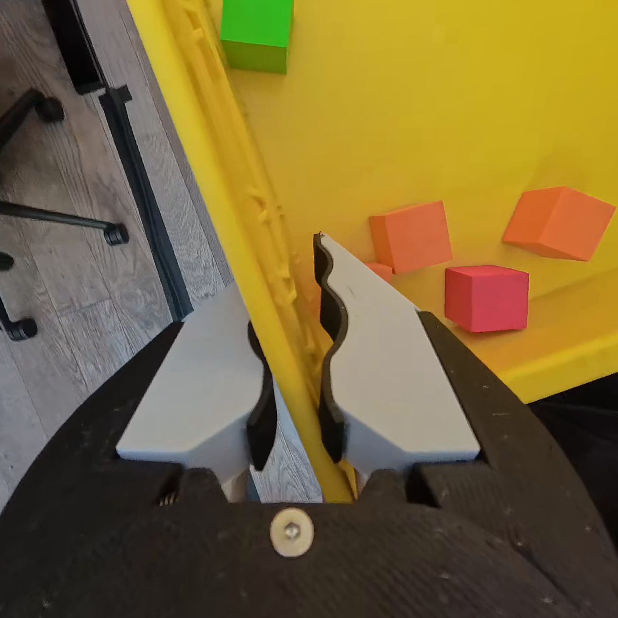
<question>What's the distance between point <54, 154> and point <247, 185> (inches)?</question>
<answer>49.0 inches</answer>
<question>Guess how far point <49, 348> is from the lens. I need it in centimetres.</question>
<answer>107.8 centimetres</answer>
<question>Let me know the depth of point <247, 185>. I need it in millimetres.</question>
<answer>100 millimetres</answer>
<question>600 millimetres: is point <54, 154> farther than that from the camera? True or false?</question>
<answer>True</answer>
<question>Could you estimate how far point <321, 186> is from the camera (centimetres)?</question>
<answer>16.9 centimetres</answer>
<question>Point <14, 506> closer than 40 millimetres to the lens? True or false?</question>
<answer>False</answer>
